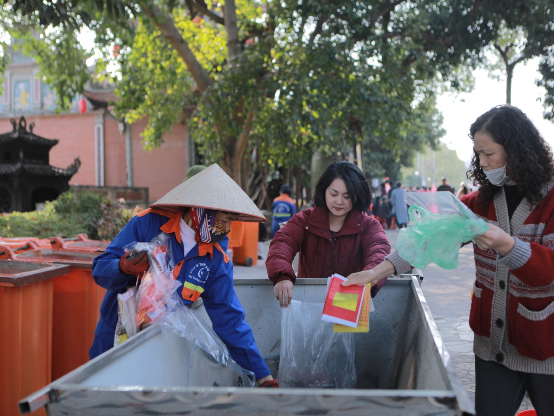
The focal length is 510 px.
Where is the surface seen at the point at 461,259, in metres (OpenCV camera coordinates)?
(4.09, 1.14, 11.27)

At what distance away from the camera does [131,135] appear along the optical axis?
20.6m

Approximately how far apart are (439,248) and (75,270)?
263cm

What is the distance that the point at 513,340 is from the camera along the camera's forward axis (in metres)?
2.01

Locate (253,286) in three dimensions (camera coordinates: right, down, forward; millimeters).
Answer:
(-130, 440, 2901)

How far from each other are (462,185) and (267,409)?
20.7 feet

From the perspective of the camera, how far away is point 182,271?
2.35m

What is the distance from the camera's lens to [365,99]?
34.7 feet

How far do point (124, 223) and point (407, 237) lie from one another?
7.69 meters

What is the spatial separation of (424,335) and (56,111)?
34.6 feet

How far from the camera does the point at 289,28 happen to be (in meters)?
11.3

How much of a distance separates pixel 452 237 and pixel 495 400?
2.67 ft

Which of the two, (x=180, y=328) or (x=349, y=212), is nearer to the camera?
(x=180, y=328)

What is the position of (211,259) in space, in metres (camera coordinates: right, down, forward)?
(-0.30, 0.24, 2.39)

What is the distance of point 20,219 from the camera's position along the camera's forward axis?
836 cm

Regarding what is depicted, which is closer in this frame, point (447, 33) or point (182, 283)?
point (182, 283)

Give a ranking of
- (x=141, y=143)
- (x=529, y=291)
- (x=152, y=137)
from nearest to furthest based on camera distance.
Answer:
(x=529, y=291) < (x=152, y=137) < (x=141, y=143)

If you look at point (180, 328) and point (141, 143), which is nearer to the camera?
point (180, 328)

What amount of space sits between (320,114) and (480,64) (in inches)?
452

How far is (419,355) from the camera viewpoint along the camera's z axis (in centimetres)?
207

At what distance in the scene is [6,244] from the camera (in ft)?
14.6

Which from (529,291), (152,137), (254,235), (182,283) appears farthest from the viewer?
(152,137)

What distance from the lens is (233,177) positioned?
1255 centimetres
